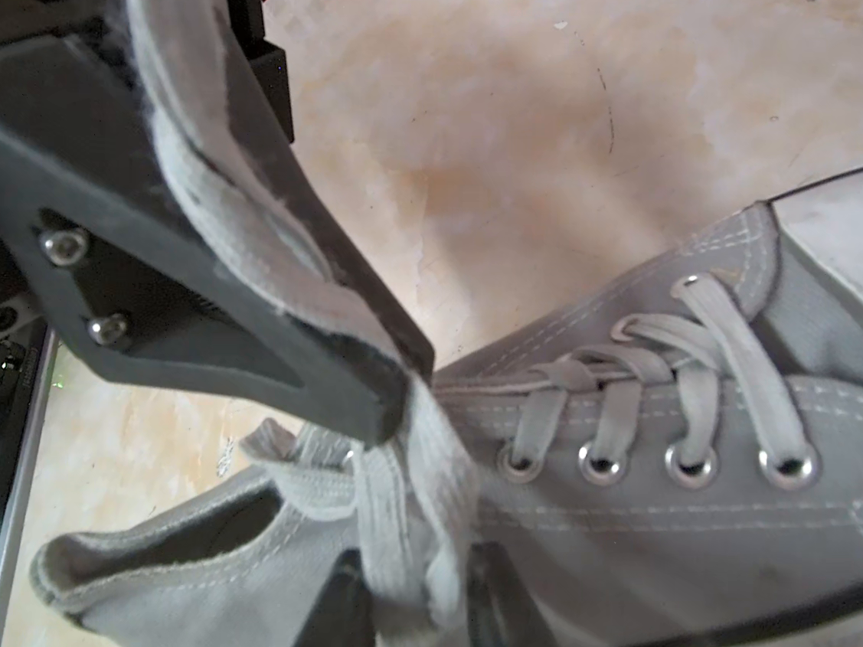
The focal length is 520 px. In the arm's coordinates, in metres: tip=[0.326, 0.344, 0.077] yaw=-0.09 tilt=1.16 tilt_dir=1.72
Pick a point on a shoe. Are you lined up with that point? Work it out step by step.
Shoe: pixel (805, 452)
Going straight down, the gripper lands at: (416, 587)
Gap right in the image ≈ 0.070 m
Gap up in the image ≈ 0.018 m
Image right, in the arm's axes = (cos(yaw), sin(yaw)) = (cos(-0.09), sin(-0.09)) = (0.996, -0.090)
Image up, in the arm's axes = (-sin(yaw), cos(yaw)) = (0.090, 0.996)
Move = gap right × image right + gap up × image up = 0.070 × (0.996, -0.090) + 0.018 × (0.090, 0.996) = (0.071, 0.012) m
New position = tip + move = (0.326, 0.344) + (0.071, 0.012) = (0.397, 0.356) m
Length of the move = √(0.071² + 0.012²) = 0.072 m
Lined up (within 0.02 m)? 0.072 ≥ 0.02, so no
